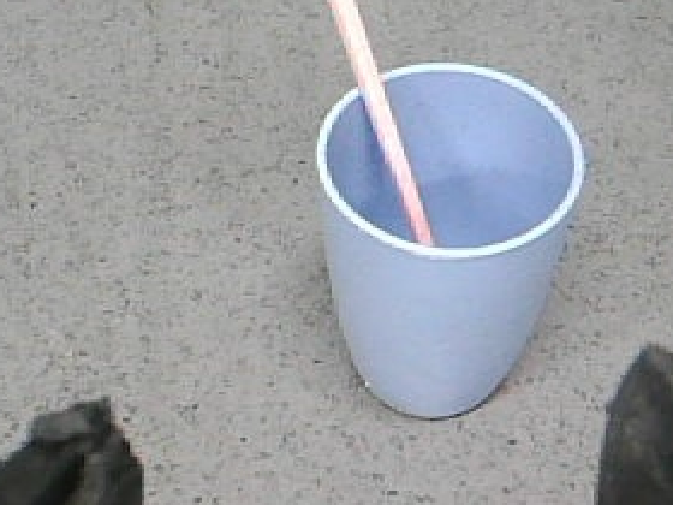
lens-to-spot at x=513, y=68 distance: 524mm
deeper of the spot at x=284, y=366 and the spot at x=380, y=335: the spot at x=284, y=366
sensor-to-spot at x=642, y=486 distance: 106mm
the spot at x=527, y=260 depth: 326mm
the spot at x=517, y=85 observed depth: 357mm
